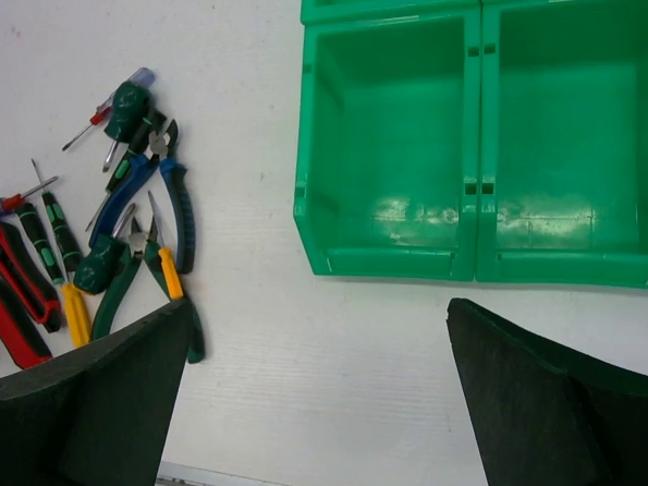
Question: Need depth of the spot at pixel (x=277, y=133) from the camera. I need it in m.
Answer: Roughly 0.387 metres from the viewpoint.

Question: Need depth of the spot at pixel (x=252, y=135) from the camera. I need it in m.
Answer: Roughly 0.394 metres from the viewpoint.

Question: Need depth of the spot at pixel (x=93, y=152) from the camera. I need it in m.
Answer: Roughly 0.448 metres from the viewpoint.

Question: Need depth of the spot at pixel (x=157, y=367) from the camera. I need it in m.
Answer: Roughly 0.119 metres from the viewpoint.

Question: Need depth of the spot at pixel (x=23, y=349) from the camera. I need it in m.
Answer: Roughly 0.431 metres from the viewpoint.

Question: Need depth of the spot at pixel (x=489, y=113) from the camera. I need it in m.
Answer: Roughly 0.257 metres from the viewpoint.

